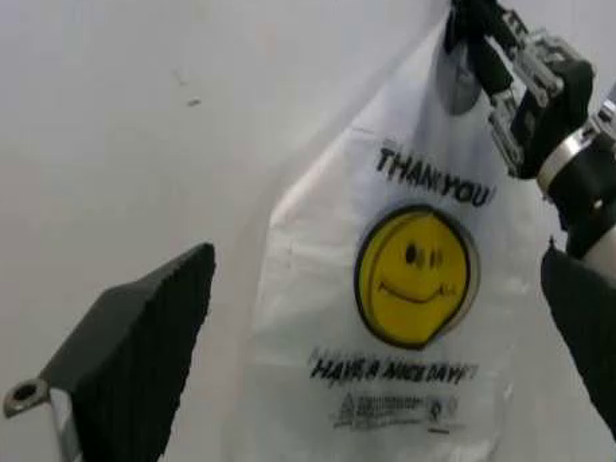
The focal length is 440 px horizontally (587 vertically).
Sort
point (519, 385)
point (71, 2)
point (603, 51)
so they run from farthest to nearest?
point (519, 385) → point (603, 51) → point (71, 2)

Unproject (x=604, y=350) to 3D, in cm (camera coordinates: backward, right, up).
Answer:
(-9.8, 7.1, -2.1)

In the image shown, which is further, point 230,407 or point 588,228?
point 230,407

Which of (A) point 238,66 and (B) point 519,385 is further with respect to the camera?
(B) point 519,385

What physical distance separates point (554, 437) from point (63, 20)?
0.722 m

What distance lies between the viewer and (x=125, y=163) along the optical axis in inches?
15.90

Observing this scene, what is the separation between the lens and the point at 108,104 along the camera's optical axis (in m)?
0.391

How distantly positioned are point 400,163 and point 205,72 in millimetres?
189

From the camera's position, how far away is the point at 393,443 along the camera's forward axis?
46.5 cm

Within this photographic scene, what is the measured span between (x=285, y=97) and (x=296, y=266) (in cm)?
12.1

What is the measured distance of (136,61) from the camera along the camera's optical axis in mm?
388

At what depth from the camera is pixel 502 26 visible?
0.373 meters

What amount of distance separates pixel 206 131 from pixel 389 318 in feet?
0.731

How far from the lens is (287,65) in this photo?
41.7 cm

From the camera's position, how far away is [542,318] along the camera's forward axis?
560mm

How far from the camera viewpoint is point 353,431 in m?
0.441

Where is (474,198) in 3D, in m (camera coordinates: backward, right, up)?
(-0.460, 0.179, 0.026)

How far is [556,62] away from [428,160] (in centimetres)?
13.4

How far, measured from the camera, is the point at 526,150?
339mm

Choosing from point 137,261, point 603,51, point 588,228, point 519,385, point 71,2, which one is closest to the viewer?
point 588,228

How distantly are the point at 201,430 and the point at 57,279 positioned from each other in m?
0.183

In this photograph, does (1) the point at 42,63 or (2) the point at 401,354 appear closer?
(1) the point at 42,63

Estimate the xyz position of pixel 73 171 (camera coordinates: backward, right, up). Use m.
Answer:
(-0.396, -0.204, 0.038)
